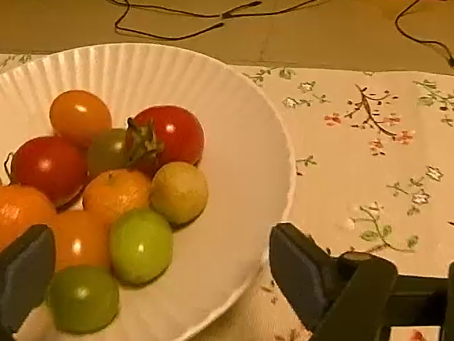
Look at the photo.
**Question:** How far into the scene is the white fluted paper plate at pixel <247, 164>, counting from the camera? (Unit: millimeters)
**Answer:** Along the camera's viewing axis, the white fluted paper plate at pixel <247, 164> is 237 millimeters out.

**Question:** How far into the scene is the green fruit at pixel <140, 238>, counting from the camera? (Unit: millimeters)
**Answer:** Along the camera's viewing axis, the green fruit at pixel <140, 238> is 202 millimeters out.

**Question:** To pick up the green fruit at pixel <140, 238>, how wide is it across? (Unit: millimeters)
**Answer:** The width across the green fruit at pixel <140, 238> works out to 25 millimeters.

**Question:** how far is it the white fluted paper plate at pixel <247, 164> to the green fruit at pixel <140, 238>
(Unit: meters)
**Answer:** Measured point to point, the white fluted paper plate at pixel <247, 164> and the green fruit at pixel <140, 238> are 0.066 meters apart.

